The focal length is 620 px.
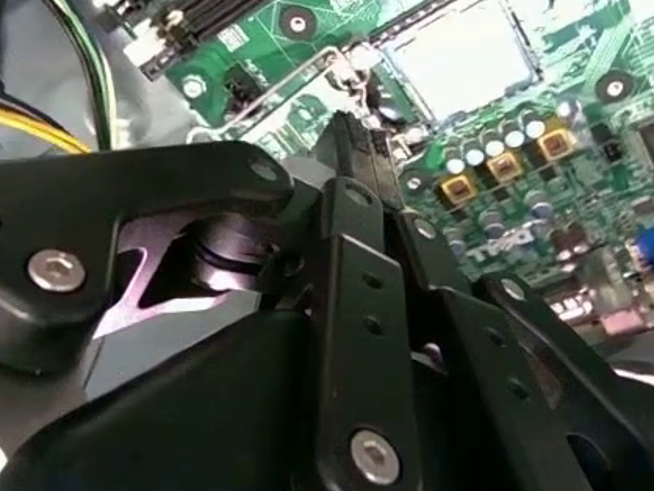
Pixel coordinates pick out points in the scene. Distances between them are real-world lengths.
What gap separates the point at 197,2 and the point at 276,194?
106mm

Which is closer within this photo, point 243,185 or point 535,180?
point 243,185

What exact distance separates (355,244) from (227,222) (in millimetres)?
24

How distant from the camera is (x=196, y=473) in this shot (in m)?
0.062

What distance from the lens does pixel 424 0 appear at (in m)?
0.187

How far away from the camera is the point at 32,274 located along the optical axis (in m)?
0.070

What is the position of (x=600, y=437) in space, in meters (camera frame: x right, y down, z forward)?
(0.043, 0.030, 0.102)

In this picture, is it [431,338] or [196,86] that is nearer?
[431,338]

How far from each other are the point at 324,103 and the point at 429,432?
148 millimetres

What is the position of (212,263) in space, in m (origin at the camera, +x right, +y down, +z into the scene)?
(-0.021, 0.003, 0.112)

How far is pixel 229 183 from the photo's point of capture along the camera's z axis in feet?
0.341

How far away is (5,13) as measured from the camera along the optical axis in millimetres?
206

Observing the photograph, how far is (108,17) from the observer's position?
0.176 meters

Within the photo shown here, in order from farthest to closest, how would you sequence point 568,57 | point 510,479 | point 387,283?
point 568,57 > point 387,283 > point 510,479

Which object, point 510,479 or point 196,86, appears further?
point 196,86

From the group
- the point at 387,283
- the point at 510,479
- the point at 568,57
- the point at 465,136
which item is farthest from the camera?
the point at 465,136

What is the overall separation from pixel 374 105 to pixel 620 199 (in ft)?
0.335

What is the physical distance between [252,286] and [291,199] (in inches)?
0.73

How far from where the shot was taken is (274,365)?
3.12 inches

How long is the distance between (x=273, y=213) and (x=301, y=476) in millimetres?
55

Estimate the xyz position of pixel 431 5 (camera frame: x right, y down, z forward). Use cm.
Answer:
(3.2, -7.4, 18.5)

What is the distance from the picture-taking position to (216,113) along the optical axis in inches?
8.60

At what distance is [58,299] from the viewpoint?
69 millimetres
